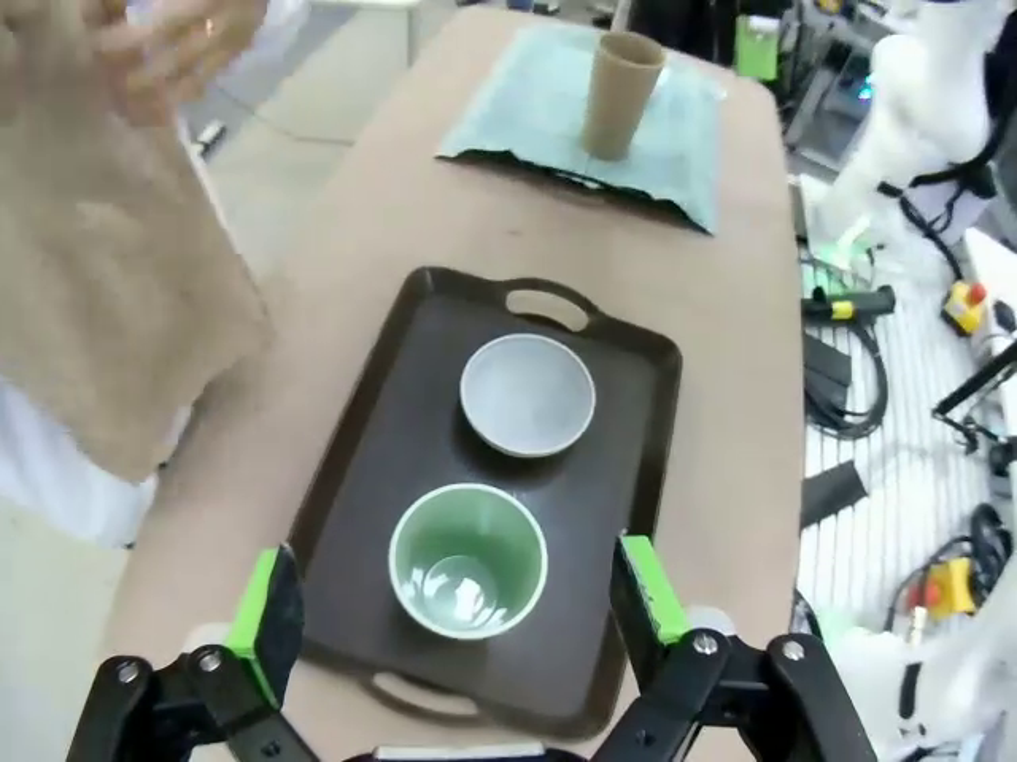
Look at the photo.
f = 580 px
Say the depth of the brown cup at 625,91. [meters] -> Roughly 0.596 meters
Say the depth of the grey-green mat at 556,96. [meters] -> Roughly 0.771 meters
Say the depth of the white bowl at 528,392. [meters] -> Roughly 0.525 meters
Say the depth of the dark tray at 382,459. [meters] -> Roughly 0.500 meters
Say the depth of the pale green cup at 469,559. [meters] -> Roughly 0.457 meters
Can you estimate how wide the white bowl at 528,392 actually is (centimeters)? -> Roughly 11.5 centimeters
